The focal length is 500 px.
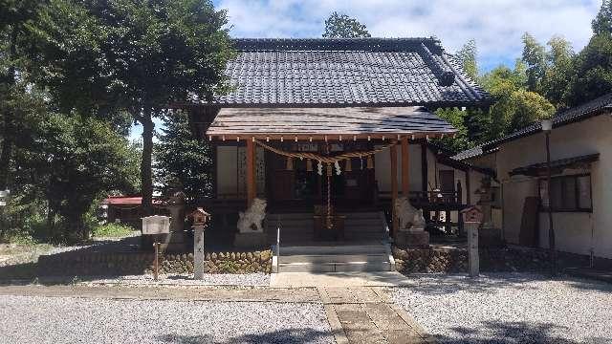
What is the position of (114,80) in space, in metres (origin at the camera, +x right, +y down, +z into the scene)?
(-4.52, -2.15, 11.88)

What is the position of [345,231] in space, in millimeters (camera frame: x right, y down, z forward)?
(1118, 1683, 14188)

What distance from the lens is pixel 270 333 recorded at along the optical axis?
661 cm

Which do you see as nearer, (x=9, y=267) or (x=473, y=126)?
(x=9, y=267)

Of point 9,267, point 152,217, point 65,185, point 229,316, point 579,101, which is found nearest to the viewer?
point 229,316

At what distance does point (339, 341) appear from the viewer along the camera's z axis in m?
6.16

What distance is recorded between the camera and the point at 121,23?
12508mm

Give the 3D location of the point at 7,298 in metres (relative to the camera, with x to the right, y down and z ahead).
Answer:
(-5.31, 2.25, 8.95)

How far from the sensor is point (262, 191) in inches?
631

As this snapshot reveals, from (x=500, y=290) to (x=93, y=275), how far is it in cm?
879

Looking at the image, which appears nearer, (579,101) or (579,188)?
(579,188)

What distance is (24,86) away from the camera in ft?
70.6

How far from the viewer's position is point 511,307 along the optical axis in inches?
316

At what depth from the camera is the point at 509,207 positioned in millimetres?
16797

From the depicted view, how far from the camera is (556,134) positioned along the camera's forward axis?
1392 cm

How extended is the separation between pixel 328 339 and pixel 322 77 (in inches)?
524

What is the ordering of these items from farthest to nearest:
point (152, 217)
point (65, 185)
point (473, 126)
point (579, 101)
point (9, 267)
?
point (473, 126), point (65, 185), point (579, 101), point (9, 267), point (152, 217)

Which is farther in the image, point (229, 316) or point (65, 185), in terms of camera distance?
point (65, 185)

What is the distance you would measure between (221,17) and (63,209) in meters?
13.6

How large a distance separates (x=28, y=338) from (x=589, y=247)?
12.0m

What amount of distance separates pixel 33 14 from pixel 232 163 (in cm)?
1016

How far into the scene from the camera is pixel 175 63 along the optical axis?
1254cm

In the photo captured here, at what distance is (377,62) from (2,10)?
47.0ft
